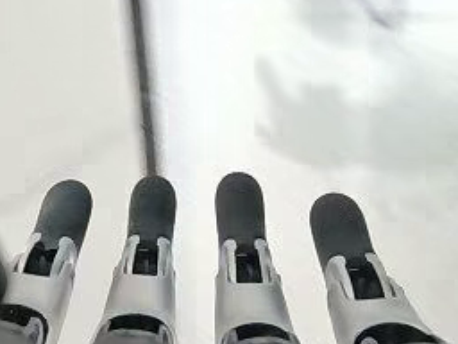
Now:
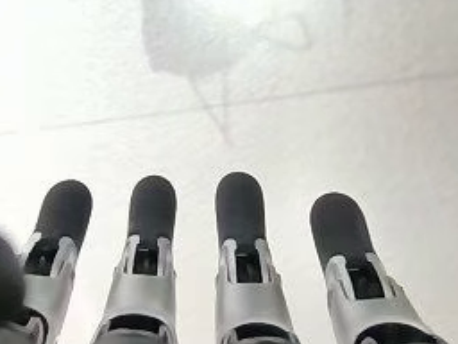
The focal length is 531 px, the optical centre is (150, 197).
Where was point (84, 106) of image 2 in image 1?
out of view
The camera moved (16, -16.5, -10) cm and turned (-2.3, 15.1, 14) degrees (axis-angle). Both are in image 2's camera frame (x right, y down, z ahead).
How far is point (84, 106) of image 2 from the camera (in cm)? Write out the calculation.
In image 1: out of view, so can't triangulate
Depth by eye ≈ 59.4 cm
